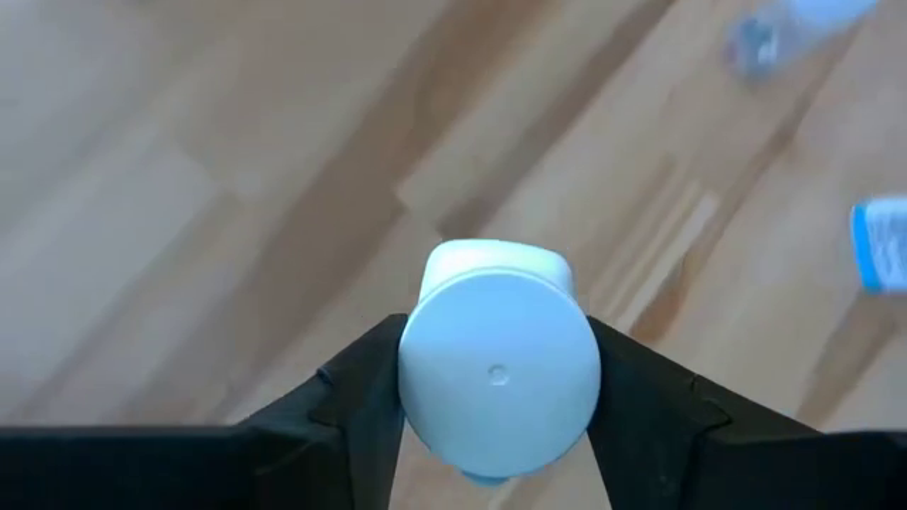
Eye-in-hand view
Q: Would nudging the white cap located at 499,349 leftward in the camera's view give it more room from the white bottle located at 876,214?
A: Yes.
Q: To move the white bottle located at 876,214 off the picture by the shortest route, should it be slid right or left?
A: Right.
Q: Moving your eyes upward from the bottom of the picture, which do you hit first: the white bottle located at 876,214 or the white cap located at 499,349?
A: The white cap.
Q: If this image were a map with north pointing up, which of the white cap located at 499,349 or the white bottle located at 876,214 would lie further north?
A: The white bottle.
